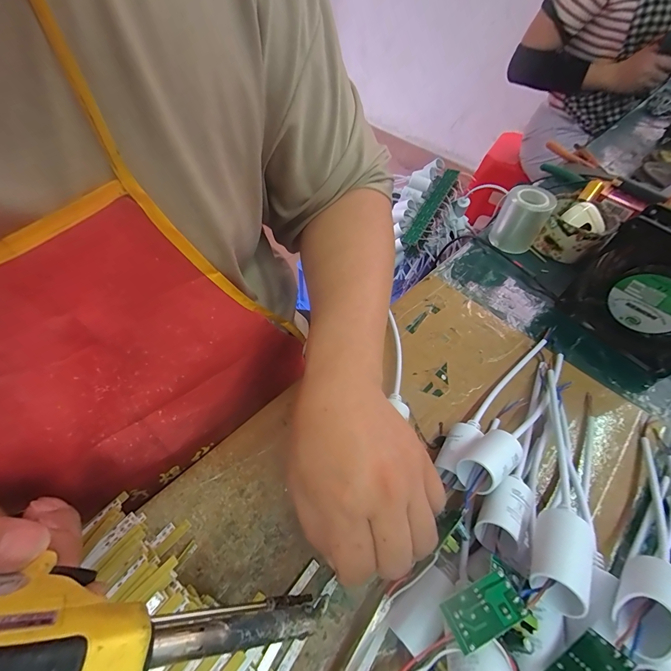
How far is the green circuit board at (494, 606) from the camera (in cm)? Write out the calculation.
Edge pixels: (492, 559), (532, 632)
Actual size ≈ 4.2 cm
Size in pixels = √((532 - 492)² + (632 - 559)²) = 83 px
Focal length ≈ 330 px
Depth = focal length · actual size / size in pixels = 330 · 4.2 / 83 = 16.7 cm
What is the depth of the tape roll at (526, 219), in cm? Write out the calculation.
Edge pixels: (540, 188), (500, 250)
Actual size ≈ 9.5 cm
Size in pixels = √((540 - 500)² + (250 - 188)²) = 74 px
Depth = focal length · actual size / size in pixels = 330 · 9.5 / 74 = 42.4 cm
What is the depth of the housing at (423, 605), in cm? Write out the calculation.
Edge pixels: (395, 634), (454, 583)
Actual size ≈ 4.8 cm
Size in pixels = √((454 - 395)² + (634 - 583)²) = 78 px
Depth = focal length · actual size / size in pixels = 330 · 4.8 / 78 = 20.3 cm
